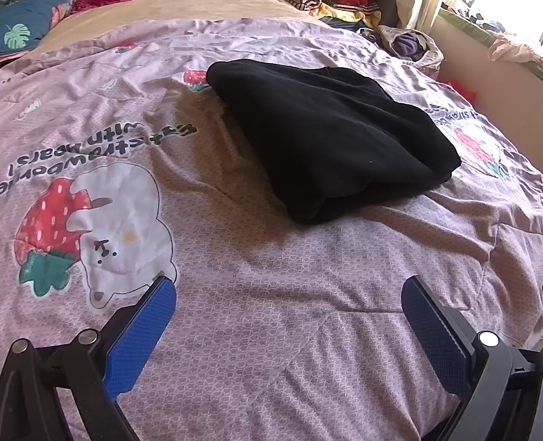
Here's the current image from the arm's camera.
- whats closer to the camera the point at (445, 168) or the point at (80, 322)
Return JSON.
- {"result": "point at (80, 322)"}
- What's the length of the vector from the point at (273, 21) to the point at (445, 168)? In inches, please. Return JSON.
- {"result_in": 23.4}
- Depth estimate for the point at (95, 338), please. In inches, please. Return JSON.
- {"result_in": 2.6}
- checking depth order, the point at (273, 21) or the point at (389, 368) nearer the camera? Return JSON.
- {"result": "point at (389, 368)"}
- For the log: distance between the point at (80, 322) and the point at (260, 256)? In inches, please. Return JSON.
- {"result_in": 5.4}
